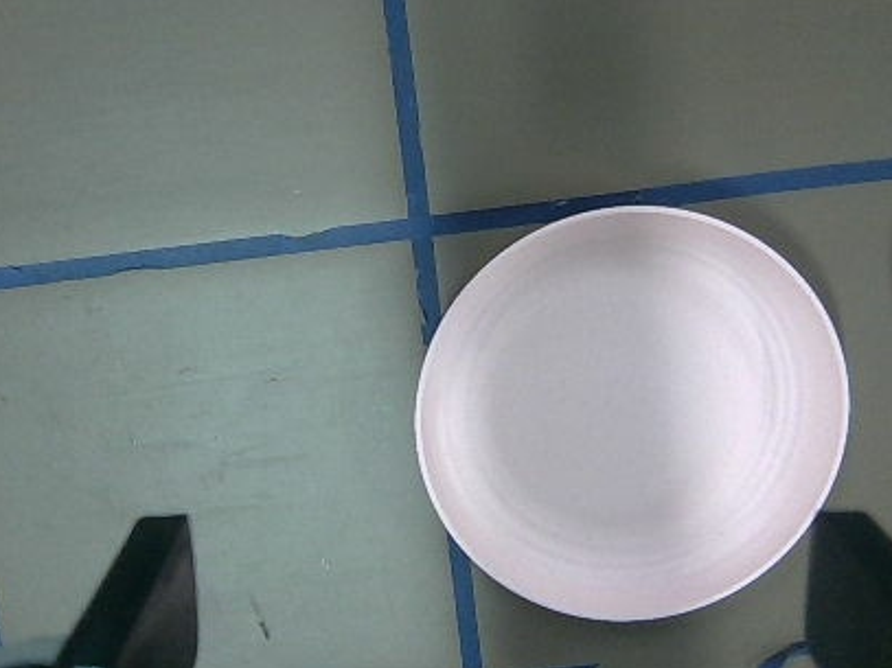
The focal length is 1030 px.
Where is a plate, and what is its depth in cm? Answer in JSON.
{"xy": [632, 412], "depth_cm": 49.2}
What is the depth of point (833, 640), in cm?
13.7
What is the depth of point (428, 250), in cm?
47.7
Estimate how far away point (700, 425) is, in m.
0.494
